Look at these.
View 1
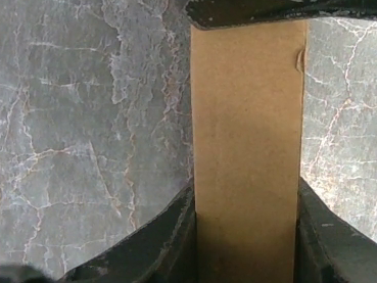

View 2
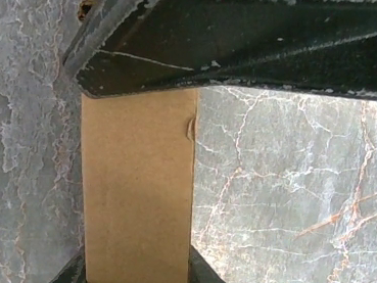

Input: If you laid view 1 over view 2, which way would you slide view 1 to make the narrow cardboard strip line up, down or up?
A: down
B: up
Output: A
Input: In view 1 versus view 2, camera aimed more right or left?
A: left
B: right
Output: A
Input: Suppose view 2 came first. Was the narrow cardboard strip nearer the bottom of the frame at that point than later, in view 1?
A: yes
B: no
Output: A
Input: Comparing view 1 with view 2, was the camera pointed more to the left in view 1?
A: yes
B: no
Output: A
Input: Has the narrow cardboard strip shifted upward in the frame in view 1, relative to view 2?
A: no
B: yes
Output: B
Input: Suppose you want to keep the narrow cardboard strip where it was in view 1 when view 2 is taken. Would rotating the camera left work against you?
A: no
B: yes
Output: A
